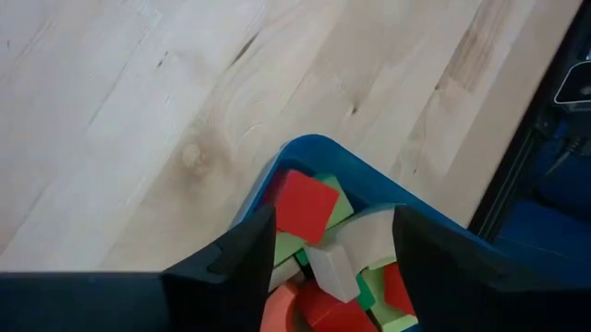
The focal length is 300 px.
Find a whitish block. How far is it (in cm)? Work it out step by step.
Location: (327, 256)
Endpoints: (323, 245), (345, 302)
Size in the image = √((345 - 323)² + (302 - 245)²) = 61 px
Real size ≈ 3.2 cm
Distance = focal length × real size / size in the image = 300 × 3.2 / 61 = 15.7 cm
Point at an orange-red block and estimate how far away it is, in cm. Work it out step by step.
Location: (305, 198)
Endpoints: (266, 191), (329, 218)
Size in the image = √((329 - 266)² + (218 - 191)²) = 69 px
Real size ≈ 3.5 cm
Distance = focal length × real size / size in the image = 300 × 3.5 / 69 = 15.2 cm
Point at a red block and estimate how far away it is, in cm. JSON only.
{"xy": [397, 299], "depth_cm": 19.8}
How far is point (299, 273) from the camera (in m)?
0.194
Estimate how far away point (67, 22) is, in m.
0.171
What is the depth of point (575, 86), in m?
0.248
